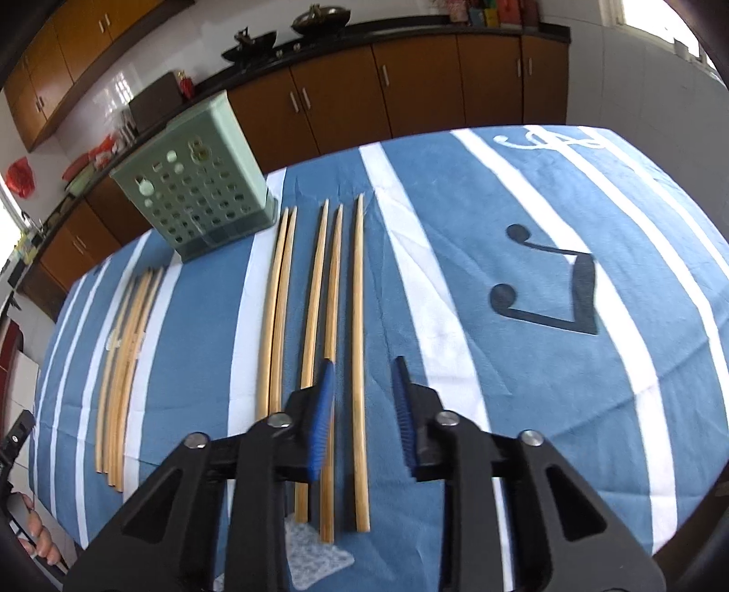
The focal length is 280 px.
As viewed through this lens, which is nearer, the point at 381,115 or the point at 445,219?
the point at 445,219

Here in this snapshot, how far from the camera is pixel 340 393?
162mm

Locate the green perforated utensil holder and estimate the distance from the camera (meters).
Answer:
(201, 191), 0.228 meters

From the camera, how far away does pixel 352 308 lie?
0.197m

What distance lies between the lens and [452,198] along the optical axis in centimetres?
24.8

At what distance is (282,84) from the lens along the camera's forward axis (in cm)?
99.4

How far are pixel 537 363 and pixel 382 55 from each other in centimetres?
140.4

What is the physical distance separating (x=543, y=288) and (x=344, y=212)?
7.49 inches

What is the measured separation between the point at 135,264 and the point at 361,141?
1.288m

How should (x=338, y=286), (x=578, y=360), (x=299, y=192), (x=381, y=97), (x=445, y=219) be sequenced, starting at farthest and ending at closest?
(x=381, y=97), (x=299, y=192), (x=445, y=219), (x=338, y=286), (x=578, y=360)

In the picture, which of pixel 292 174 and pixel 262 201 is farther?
pixel 292 174

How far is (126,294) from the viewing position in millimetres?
293

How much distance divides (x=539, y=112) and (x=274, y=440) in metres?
1.917

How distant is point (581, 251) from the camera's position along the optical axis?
181 millimetres

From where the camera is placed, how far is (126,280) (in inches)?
12.43

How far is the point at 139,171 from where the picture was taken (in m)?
0.184

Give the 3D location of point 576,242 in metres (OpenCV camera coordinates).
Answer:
(0.181, -0.046, 0.187)

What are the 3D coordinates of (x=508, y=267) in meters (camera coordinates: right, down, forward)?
(0.107, -0.021, 0.188)
